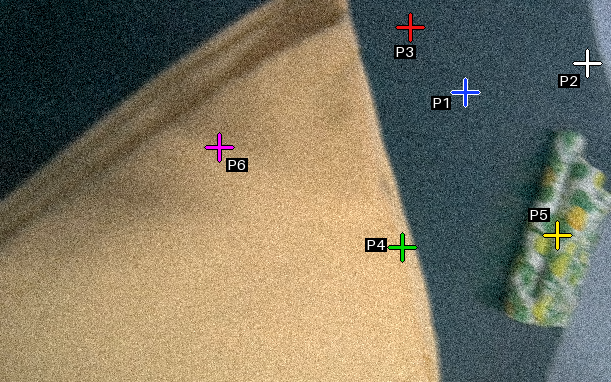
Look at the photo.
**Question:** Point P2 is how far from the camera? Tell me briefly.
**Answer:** Approximately 14.7 inches.

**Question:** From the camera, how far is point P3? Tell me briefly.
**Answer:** 7.7 inches from the camera.

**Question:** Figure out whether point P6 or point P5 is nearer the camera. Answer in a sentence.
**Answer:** The closer one is point P6.

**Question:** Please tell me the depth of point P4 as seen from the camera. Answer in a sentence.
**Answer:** Point P4 sits about 8.4 inches away.

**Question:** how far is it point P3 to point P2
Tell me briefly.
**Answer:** ~11.7 inches

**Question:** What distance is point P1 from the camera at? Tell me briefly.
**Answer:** Maybe 9.5 inches.

